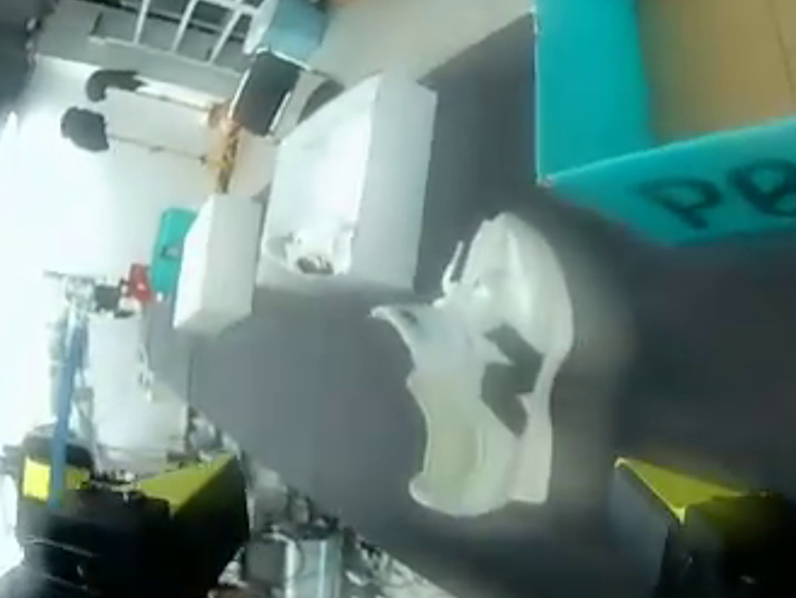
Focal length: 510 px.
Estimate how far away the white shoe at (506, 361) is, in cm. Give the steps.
Real span ~ 15.5 cm
Edge pixels: (407, 382), (573, 347)
Span in pixels = sqrt((573 - 407)**2 + (382 - 347)**2) = 170 px
Distance from the camera = focal length * real span / span in pixels = 510 * 15.5 / 170 = 46.5 cm
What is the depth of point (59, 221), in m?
3.510
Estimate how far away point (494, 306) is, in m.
0.452
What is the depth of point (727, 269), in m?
0.347
